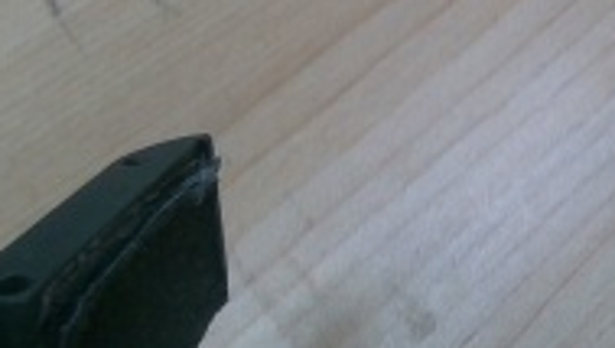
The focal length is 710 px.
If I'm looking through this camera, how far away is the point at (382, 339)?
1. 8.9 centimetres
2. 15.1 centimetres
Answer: 2
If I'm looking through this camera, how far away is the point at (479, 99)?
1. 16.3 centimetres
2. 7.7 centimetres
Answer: 1
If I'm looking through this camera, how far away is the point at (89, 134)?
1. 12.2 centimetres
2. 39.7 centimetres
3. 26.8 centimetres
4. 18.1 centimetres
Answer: 4
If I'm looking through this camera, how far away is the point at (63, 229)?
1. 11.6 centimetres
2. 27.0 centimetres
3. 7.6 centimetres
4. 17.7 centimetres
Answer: 3
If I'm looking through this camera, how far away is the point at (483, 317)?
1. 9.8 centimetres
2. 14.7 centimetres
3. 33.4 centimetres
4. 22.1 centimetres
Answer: 2
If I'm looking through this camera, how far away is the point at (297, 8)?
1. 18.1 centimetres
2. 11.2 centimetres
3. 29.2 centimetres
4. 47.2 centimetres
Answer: 1
